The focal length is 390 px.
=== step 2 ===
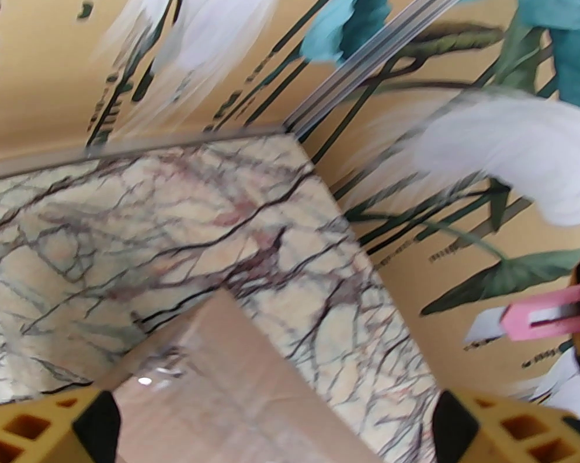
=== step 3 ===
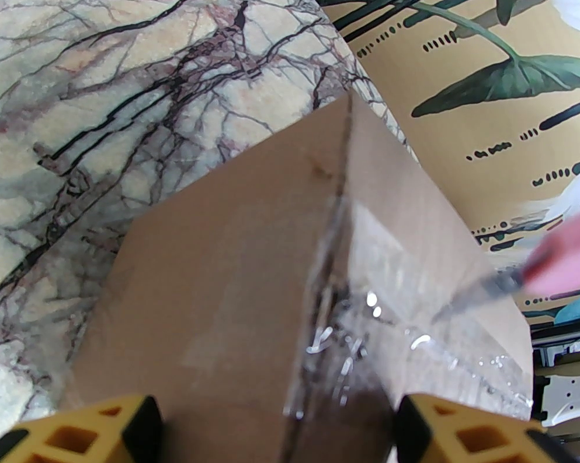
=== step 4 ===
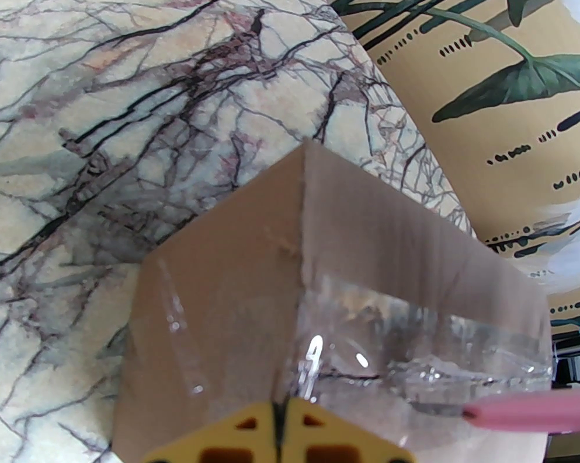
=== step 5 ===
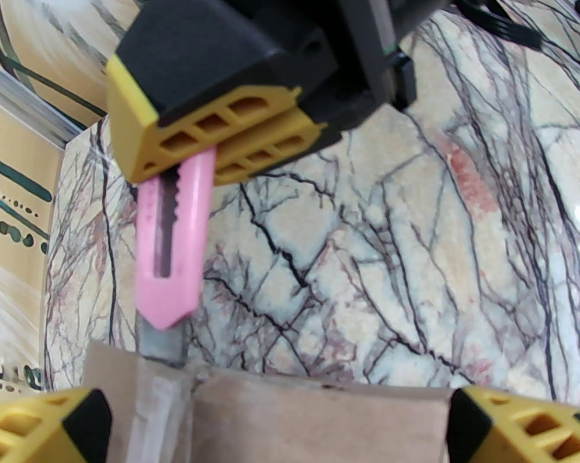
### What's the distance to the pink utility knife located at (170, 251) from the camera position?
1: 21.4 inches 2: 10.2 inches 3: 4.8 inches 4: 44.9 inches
3

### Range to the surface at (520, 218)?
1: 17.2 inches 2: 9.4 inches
2

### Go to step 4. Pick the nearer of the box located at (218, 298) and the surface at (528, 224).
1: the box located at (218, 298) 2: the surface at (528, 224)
1

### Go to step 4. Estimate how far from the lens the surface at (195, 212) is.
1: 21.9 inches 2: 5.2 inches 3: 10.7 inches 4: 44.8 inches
3

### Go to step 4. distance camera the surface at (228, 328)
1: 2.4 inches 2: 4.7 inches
2

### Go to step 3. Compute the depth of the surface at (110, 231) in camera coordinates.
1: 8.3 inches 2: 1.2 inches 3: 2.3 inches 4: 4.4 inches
1

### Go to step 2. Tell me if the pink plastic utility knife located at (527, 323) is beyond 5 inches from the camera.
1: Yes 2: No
1

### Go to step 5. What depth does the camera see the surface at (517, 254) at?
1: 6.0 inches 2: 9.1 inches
2

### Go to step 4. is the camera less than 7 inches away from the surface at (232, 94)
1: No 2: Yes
1

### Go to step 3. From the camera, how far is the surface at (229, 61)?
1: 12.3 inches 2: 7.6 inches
1

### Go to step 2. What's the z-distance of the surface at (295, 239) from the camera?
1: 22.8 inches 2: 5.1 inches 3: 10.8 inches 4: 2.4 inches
1

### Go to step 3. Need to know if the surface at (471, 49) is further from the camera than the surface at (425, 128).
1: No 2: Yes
1

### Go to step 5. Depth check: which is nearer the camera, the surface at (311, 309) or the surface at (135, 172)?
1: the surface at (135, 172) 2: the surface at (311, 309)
1

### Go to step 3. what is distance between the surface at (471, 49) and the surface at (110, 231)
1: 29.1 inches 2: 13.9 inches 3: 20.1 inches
3

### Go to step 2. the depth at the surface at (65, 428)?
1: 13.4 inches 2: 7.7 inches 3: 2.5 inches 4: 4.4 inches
3

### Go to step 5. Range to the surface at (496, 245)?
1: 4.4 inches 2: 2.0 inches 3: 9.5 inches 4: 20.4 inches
3

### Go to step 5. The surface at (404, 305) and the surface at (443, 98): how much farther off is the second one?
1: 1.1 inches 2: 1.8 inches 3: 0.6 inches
2

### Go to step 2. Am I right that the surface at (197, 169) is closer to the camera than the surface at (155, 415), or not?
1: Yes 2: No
2

